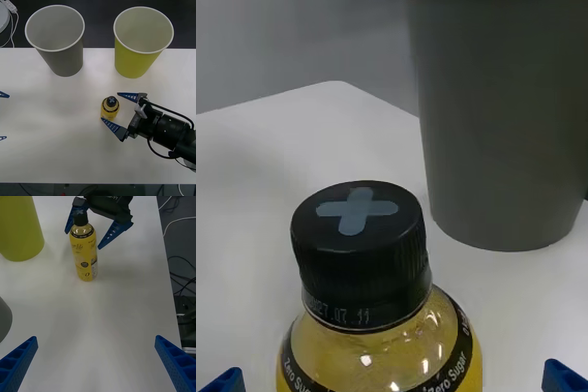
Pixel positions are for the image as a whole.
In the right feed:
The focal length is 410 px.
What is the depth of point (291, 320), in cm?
34.5
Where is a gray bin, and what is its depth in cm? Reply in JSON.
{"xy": [514, 99], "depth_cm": 28.8}
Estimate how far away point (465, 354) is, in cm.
10.9
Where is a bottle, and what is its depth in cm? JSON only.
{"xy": [373, 378], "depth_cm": 9.8}
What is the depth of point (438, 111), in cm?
33.4
